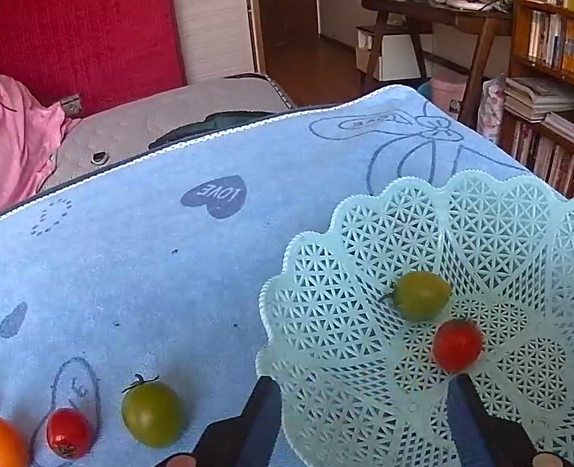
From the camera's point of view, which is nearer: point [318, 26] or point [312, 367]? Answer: Point [312, 367] is closest.
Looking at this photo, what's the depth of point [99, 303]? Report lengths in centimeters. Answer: 29.1 cm from the camera.
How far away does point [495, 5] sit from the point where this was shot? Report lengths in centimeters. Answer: 147.1 cm or so.
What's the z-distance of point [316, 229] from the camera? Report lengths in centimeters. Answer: Maybe 31.3 cm.
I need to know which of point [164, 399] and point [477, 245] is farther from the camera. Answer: It's point [477, 245].
